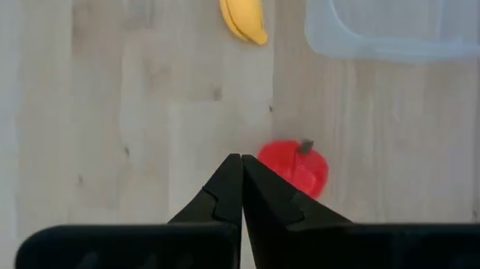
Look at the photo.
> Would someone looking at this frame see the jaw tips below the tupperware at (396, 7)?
yes
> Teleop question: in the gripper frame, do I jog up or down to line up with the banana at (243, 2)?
up
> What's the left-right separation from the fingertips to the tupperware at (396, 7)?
15.0 cm right
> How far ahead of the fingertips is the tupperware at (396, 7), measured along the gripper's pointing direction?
17.3 cm
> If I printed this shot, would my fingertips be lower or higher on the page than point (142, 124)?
lower
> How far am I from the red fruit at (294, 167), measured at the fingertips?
11.3 cm
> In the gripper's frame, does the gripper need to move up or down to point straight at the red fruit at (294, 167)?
down
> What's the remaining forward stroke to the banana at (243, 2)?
13.9 cm
